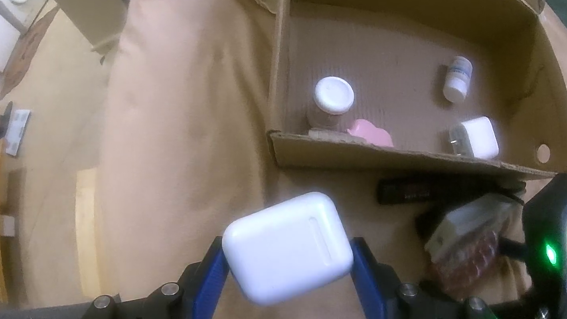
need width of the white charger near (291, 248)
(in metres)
Somewhere near 0.050 m.
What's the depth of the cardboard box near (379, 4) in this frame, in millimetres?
198 mm, roughly.
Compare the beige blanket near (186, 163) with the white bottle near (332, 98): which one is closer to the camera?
The white bottle is closer to the camera.
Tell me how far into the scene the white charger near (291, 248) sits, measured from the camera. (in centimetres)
It's 9.7 cm away.
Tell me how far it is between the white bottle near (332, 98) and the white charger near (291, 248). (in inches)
I get 3.9 in.
